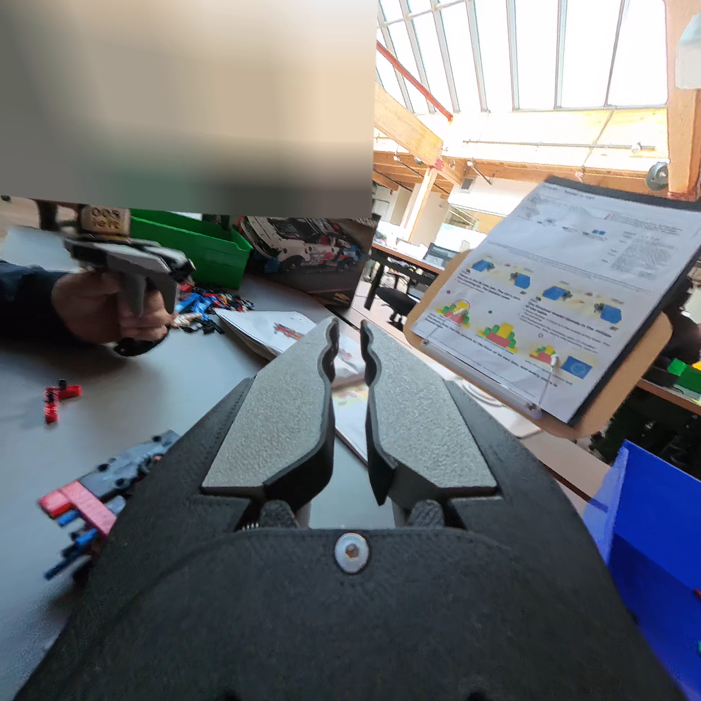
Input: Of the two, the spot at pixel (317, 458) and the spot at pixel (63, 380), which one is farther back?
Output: the spot at pixel (63, 380)
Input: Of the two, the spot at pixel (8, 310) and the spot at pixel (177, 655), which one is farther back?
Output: the spot at pixel (8, 310)
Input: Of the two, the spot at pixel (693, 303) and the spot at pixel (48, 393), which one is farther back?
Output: the spot at pixel (693, 303)
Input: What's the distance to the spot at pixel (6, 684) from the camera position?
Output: 126 mm
